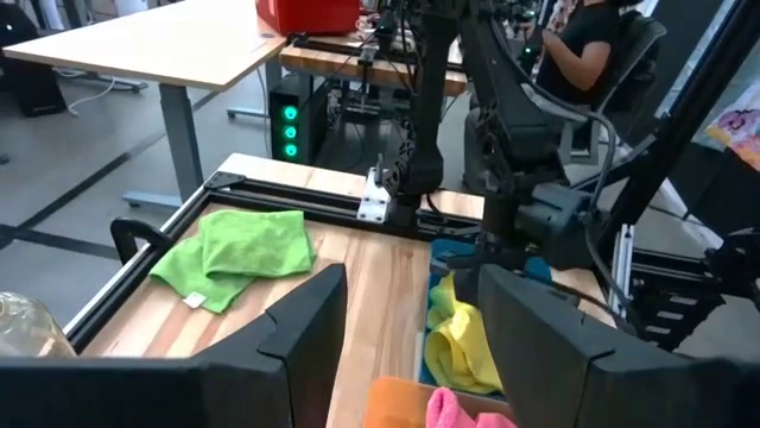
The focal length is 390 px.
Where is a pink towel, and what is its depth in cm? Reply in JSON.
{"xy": [442, 403], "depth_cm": 40.0}
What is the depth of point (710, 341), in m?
1.744
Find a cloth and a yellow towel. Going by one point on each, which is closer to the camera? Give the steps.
Cloth: at (249, 245), depth: about 59.7 cm
Yellow towel: at (457, 352), depth: about 46.2 cm
Comparison: 46.2 < 59.7
Closer to the camera: yellow towel
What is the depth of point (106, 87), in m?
3.241
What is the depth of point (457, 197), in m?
0.836
